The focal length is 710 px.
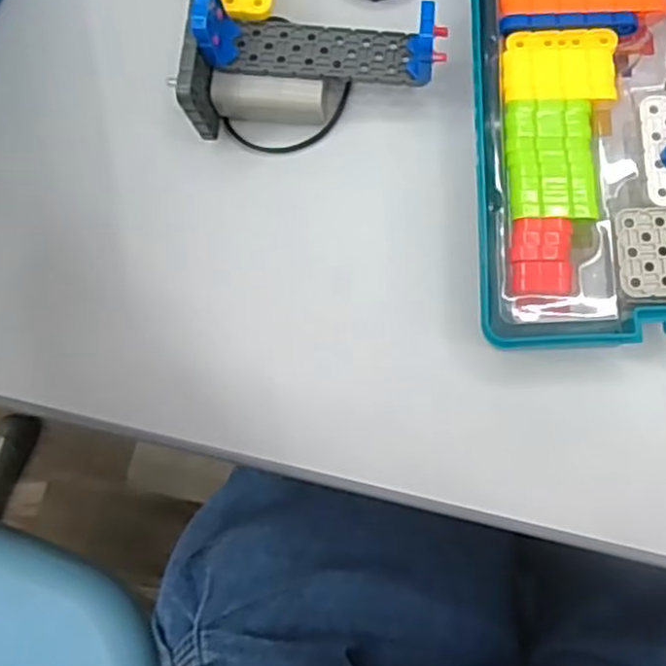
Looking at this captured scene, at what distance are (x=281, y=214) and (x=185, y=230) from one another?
4.6cm

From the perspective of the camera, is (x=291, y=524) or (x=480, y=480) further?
(x=291, y=524)

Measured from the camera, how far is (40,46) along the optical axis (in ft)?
1.281

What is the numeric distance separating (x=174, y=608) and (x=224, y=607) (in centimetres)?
4.4

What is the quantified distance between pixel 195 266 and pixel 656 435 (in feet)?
0.736

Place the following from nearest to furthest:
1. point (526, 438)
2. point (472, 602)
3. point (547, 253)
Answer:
1. point (547, 253)
2. point (526, 438)
3. point (472, 602)

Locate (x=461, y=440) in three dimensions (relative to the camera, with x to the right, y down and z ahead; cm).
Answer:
(5.9, 4.8, 32.4)

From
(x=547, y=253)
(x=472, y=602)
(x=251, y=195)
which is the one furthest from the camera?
(x=472, y=602)

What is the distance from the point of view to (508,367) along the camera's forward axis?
12.61 inches

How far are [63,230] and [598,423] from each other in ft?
0.880

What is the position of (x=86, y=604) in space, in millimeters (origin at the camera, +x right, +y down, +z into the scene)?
(-180, 202, 617)

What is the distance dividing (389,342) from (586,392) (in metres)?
0.093

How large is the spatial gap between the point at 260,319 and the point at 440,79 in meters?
0.146

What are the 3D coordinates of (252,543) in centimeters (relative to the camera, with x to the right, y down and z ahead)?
(-4.8, 13.5, 50.1)

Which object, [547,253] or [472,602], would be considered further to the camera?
[472,602]

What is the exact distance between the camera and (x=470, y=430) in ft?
1.060

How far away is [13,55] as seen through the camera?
39.1 cm

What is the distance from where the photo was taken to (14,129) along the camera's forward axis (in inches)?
14.98

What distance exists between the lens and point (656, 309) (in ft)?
0.894

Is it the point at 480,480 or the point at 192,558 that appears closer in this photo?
the point at 480,480

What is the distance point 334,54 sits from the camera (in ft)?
1.057

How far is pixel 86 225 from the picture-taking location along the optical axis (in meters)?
0.365

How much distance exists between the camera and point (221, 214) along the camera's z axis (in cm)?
35.0
